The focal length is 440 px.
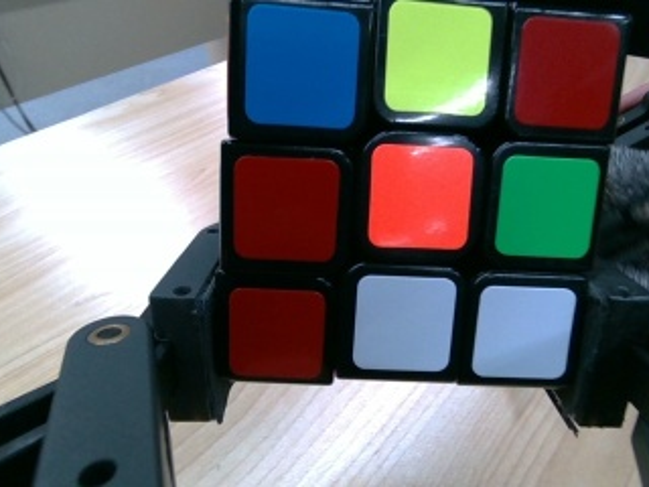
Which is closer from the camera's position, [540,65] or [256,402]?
[540,65]

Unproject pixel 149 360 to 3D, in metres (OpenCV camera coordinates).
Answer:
(-0.026, 0.017, 0.065)

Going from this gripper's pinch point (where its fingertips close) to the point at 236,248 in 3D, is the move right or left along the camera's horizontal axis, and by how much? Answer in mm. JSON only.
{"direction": "left", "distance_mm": 27}

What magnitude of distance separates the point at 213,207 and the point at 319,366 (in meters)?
0.228

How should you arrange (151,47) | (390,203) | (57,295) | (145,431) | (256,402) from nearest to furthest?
(145,431), (390,203), (256,402), (57,295), (151,47)

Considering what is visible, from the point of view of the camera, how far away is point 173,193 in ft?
1.010

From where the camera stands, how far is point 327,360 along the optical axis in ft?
0.260

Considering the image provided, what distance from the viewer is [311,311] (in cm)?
7.7

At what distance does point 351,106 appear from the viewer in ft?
0.227

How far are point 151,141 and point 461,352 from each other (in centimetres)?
35.4

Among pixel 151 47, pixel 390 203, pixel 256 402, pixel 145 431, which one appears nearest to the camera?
pixel 145 431

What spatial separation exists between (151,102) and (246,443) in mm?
365

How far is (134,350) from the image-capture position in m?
0.067

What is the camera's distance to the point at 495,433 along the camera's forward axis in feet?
0.545

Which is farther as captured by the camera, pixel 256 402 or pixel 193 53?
pixel 193 53

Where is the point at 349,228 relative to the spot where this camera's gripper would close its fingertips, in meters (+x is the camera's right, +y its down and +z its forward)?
(-0.007, -0.010, -0.039)

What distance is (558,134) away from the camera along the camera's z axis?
70 millimetres

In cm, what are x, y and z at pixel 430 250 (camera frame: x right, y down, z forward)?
(1.8, 0.1, 7.4)

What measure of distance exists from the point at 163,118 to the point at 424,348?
0.388 metres

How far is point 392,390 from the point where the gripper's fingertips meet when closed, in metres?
0.090

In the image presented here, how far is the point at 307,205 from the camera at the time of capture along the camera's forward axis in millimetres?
73

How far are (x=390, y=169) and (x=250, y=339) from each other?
0.126 feet

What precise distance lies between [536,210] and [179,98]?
42.7 cm

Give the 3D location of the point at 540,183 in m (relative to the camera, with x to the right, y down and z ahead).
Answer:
(0.035, -0.010, 0.071)

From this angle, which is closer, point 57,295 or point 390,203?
point 390,203

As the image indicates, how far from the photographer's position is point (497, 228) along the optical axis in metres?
0.073

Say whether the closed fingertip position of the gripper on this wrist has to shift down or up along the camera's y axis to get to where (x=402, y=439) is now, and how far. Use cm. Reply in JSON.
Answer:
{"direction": "down", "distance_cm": 6.7}
